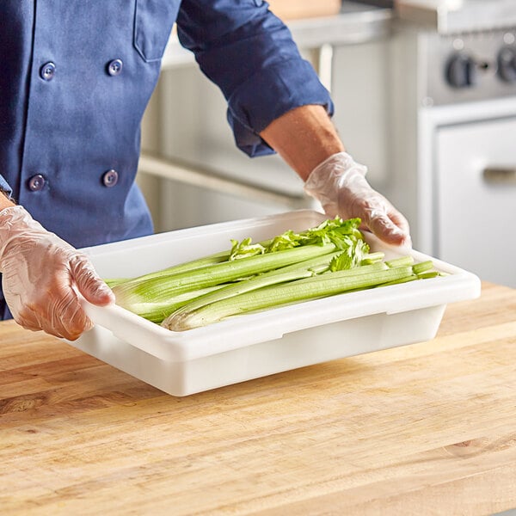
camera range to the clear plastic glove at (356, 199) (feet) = 8
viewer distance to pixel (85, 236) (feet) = 8
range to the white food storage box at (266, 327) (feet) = 6
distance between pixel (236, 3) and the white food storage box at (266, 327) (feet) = 3
